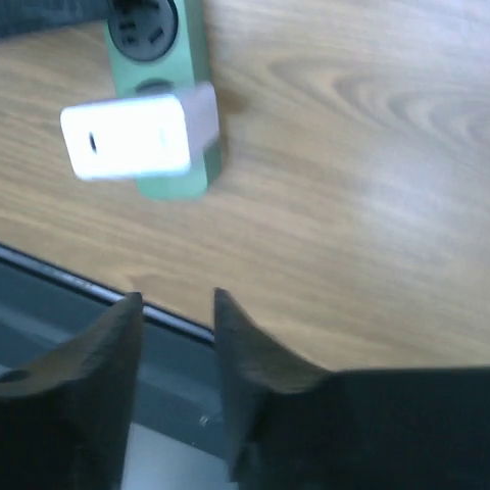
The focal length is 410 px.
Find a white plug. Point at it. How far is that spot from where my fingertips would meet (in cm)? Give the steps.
Where the fingertips would meet: pixel (177, 300), depth ~ 14.9 cm
White plug: pixel (147, 135), depth ~ 16.2 cm
Ahead = object depth - fingertip depth = 16.2 - 14.9 = 1.3 cm
Right of the fingertips ~ -1.3 cm
Down from the fingertips ~ -6.4 cm
Total distance = sqrt(ahead**2 + right**2 + down**2) = sqrt(1.3**2 + (-1.3)**2 + (-6.4)**2) = 6.7 cm
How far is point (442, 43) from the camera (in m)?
0.19
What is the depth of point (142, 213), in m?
0.28
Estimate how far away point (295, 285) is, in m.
0.27
